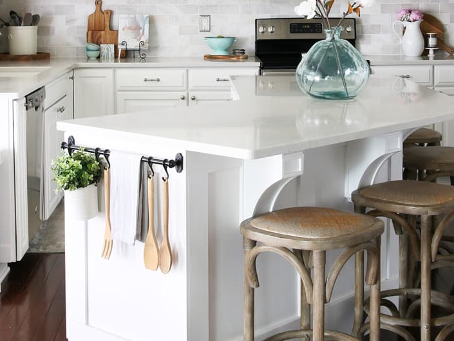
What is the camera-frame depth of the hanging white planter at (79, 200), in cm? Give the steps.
Edges: (81, 187), (81, 221)
Actual size across the view ≈ 10.7 cm
Size in the image = 221 − 187 = 34 px
Focal length ≈ 810 px
Depth = focal length × actual size / size in the image = 810 × 10.7 / 34 = 254.9 cm
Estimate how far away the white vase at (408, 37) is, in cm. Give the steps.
Edges: (408, 22), (408, 58)
Actual size across the view ≈ 26.5 cm
Size in the image = 58 − 22 = 36 px
Depth = focal length × actual size / size in the image = 810 × 26.5 / 36 = 596.2 cm
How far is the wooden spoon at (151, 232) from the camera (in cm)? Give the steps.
Edges: (151, 172), (150, 270)
Actual size across the view ≈ 30.3 cm
Size in the image = √((151 − 150)² + (270 − 172)²) = 98 px
Depth = focal length × actual size / size in the image = 810 × 30.3 / 98 = 250.4 cm
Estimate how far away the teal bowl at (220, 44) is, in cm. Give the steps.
Edges: (204, 38), (235, 42)
Actual size across the view ≈ 22.4 cm
Size in the image = √((235 − 204)² + (42 − 38)²) = 31 px
Depth = focal length × actual size / size in the image = 810 × 22.4 / 31 = 585.3 cm
